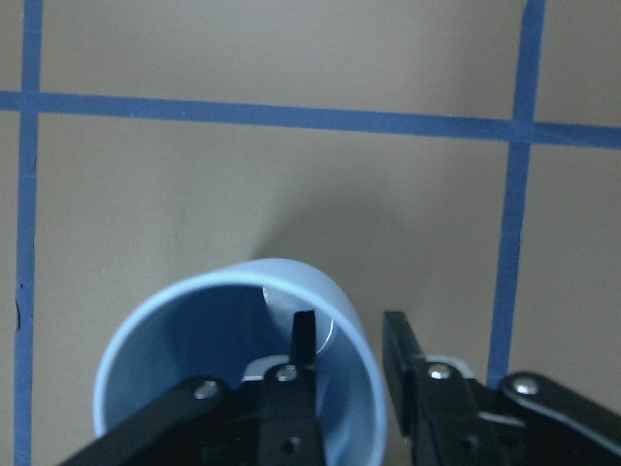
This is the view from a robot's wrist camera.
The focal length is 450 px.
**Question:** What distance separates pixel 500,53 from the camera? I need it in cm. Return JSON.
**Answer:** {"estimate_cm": 20.7}

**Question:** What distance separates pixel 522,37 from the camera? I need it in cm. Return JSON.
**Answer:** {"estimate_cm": 20.6}

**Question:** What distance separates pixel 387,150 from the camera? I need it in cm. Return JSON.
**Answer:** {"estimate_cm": 21.4}

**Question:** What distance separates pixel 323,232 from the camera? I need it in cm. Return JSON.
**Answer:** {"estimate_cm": 21.8}

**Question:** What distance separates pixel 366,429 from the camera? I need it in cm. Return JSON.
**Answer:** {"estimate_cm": 13.4}

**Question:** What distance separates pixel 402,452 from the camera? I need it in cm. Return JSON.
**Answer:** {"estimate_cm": 22.3}

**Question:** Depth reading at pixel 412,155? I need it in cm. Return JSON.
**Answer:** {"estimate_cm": 21.3}

